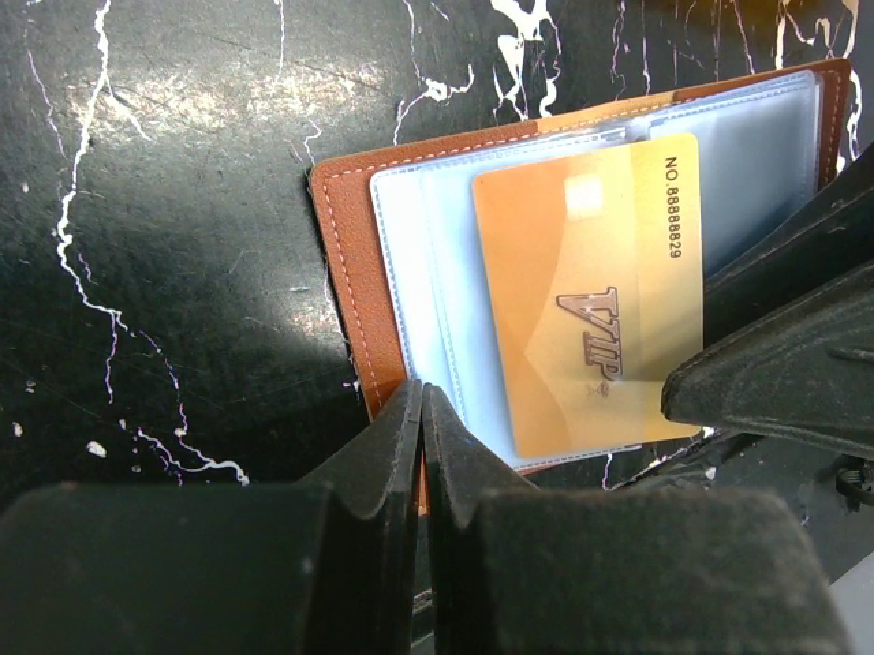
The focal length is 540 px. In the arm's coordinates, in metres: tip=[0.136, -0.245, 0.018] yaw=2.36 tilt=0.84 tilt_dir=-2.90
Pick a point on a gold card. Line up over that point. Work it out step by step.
Gold card: at (590, 235)
Where the gripper would land: (409, 391)
Error right in the image ≈ 0.035 m
Error up in the image ≈ 0.044 m
Image right, in the arm's axes = (cos(yaw), sin(yaw)) = (cos(2.36), sin(2.36)) = (-0.710, 0.704)
Image up, in the arm's axes = (-sin(yaw), cos(yaw)) = (-0.704, -0.710)
Move = error right × image right + error up × image up = 0.035 × (-0.710, 0.704) + 0.044 × (-0.704, -0.710) = (-0.056, -0.007) m
Goal = tip + move = (0.136, -0.245) + (-0.056, -0.007) = (0.080, -0.252) m
Length of the move = √((-0.056)² + (-0.007)²) = 0.056 m
Already lined up (within 0.02 m)? 0.056 ≥ 0.02, so no
